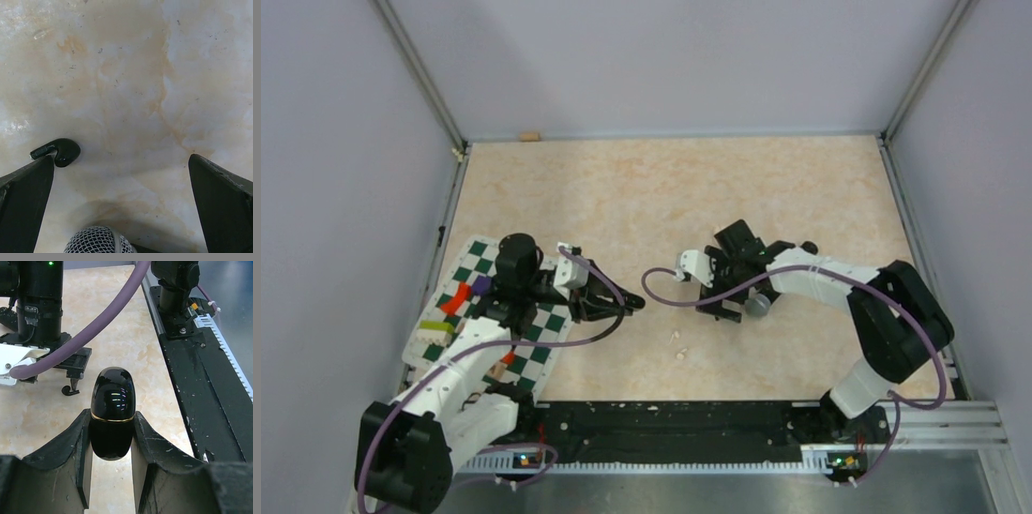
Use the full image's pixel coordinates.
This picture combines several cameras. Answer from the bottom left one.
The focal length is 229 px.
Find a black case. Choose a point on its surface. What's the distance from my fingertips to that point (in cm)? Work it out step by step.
Where the fingertips would meet: pixel (111, 417), depth ≈ 14.9 cm
Black case: pixel (112, 400), depth ≈ 11.3 cm
Forward = object depth - fingertip depth = 11.3 - 14.9 = -3.6 cm
Right of the fingertips ≈ 0.0 cm
Down from the fingertips ≈ -1.3 cm
Distance = sqrt(forward^2 + right^2 + down^2) = sqrt((-3.6)^2 + 0.0^2 + (-1.3)^2) = 3.8 cm
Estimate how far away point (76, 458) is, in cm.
7.9
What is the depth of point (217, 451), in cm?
33.3
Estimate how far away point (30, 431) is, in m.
0.364
